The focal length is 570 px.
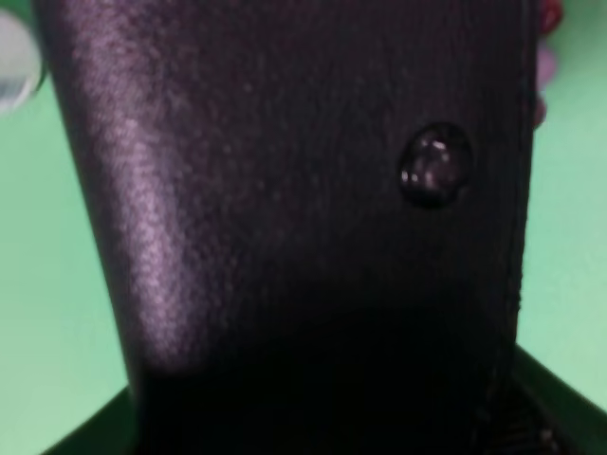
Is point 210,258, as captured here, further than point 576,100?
No

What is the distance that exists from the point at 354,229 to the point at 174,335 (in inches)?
1.03

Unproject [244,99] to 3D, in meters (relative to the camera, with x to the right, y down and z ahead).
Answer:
(-0.007, -0.015, 0.066)

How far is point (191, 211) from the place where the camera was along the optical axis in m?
0.069

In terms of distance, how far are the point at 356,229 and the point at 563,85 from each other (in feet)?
0.756

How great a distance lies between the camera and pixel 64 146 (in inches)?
12.81

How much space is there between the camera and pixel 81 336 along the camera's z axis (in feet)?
1.190

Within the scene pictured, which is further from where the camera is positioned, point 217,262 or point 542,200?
point 542,200

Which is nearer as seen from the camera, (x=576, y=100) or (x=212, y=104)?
(x=212, y=104)

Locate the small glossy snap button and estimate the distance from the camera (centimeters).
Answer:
[435,166], 6.9 centimeters

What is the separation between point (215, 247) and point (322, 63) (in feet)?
0.083

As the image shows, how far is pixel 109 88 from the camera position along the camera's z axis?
2.60 inches

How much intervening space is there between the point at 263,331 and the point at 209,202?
18 mm

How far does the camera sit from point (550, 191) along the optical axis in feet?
0.910

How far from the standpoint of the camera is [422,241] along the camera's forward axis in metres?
0.072

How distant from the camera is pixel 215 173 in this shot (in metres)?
0.068

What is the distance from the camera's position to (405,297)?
0.074 metres

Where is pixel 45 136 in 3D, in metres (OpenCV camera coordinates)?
(-0.148, -0.053, 0.326)

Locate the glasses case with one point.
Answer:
(285, 238)
